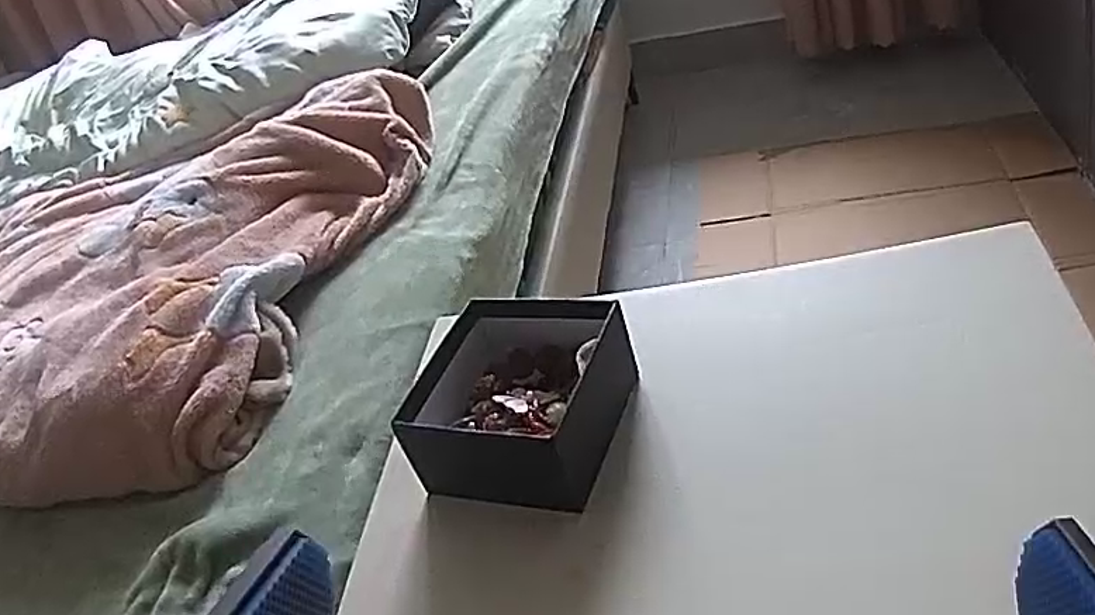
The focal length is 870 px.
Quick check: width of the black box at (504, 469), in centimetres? Close to 12.8 centimetres.
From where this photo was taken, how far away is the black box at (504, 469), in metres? 0.466 metres.
